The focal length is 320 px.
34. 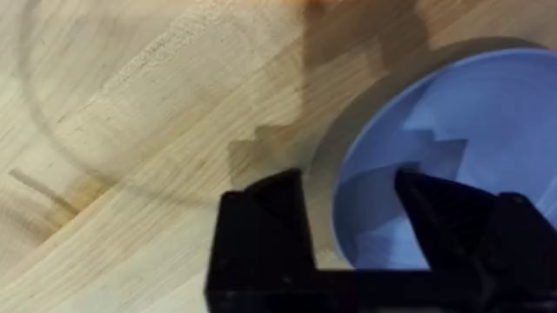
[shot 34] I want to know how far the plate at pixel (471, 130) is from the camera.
It's 20.2 cm away.
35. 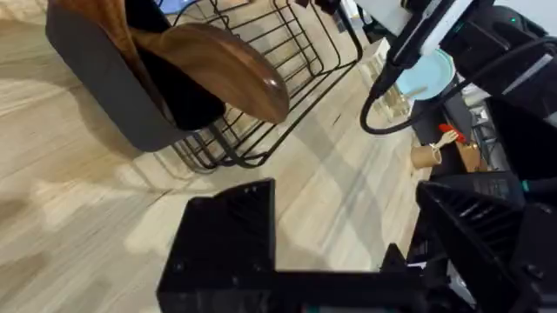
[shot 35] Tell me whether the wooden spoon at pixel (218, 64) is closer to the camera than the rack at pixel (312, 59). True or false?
true
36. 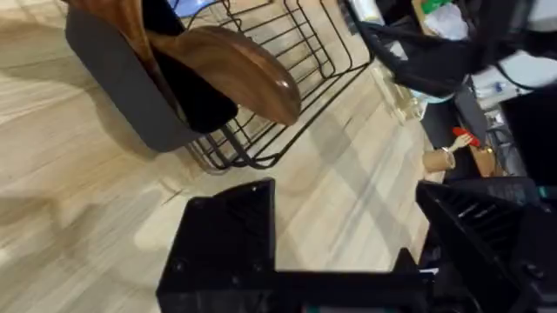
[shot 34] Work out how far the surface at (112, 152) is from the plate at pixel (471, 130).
About 22.5 cm.
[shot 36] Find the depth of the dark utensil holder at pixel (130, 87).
26.0 cm.
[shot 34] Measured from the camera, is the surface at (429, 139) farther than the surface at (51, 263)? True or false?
false
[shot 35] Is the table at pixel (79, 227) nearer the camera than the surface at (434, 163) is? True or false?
true
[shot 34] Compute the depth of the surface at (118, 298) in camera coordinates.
Its depth is about 24.5 cm.
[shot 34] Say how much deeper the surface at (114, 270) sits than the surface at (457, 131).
3.4 cm.
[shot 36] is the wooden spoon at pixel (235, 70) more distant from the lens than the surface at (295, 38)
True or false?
false
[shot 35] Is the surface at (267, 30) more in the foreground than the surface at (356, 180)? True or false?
true
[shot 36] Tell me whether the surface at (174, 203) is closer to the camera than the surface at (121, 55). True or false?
false
